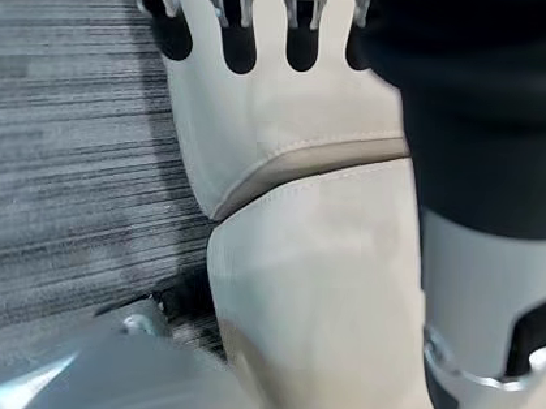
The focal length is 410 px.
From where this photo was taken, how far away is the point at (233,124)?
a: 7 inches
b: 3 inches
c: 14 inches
c
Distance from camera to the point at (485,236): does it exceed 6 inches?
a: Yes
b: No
b
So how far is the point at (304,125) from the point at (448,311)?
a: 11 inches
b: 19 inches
a
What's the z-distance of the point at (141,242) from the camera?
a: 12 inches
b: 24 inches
b
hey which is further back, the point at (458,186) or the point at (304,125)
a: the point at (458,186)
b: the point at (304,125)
b
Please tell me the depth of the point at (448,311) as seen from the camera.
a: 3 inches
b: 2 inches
a
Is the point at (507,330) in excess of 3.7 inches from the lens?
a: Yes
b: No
b
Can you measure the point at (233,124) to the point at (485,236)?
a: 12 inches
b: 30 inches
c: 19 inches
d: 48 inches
a
